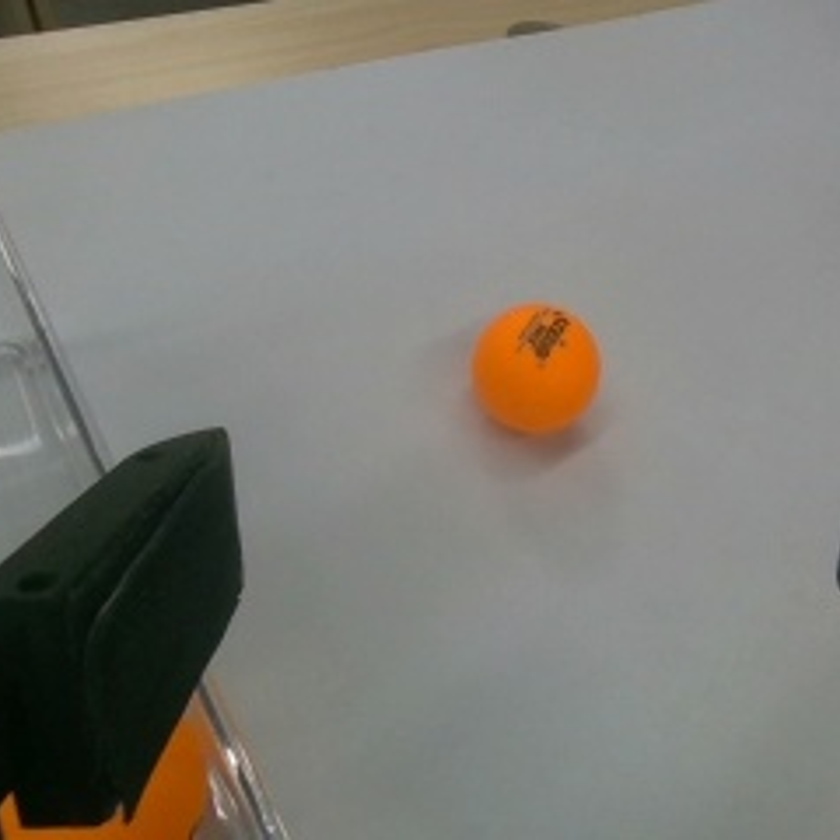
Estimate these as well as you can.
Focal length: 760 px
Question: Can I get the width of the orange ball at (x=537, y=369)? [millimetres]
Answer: About 38 millimetres

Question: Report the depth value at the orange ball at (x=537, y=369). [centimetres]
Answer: About 22 centimetres

